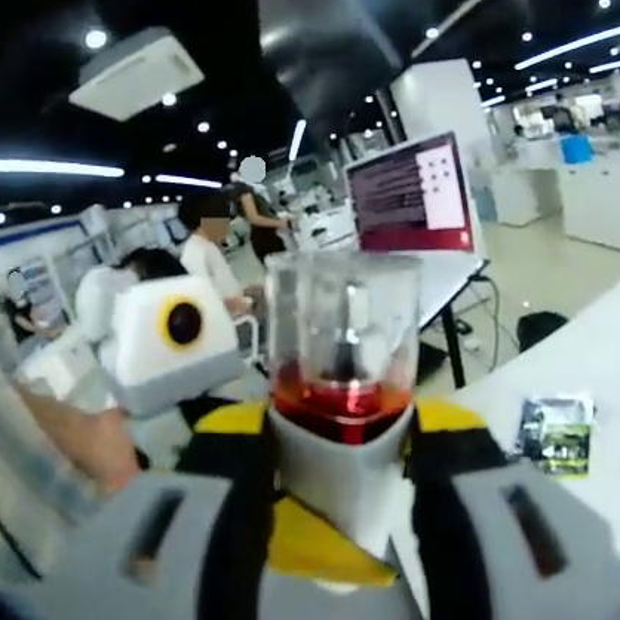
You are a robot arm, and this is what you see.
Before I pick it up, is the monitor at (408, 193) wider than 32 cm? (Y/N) N.
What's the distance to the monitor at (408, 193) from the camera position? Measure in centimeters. 60.9 cm.
